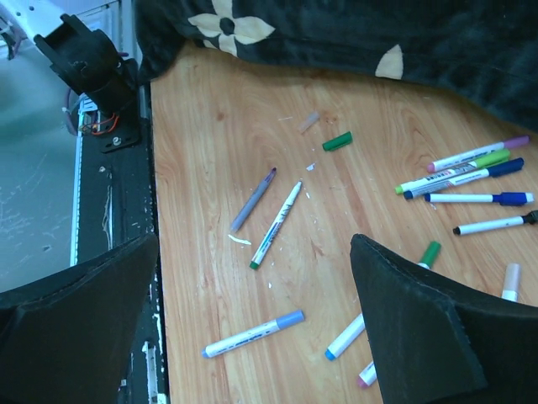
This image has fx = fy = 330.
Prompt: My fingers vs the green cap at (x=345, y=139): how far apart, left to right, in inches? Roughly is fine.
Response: right: 4 inches

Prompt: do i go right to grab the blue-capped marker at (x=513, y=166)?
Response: yes

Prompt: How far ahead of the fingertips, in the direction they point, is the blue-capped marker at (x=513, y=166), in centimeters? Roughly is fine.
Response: around 20 centimeters

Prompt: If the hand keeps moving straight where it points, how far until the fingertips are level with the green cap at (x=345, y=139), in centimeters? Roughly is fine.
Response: around 27 centimeters

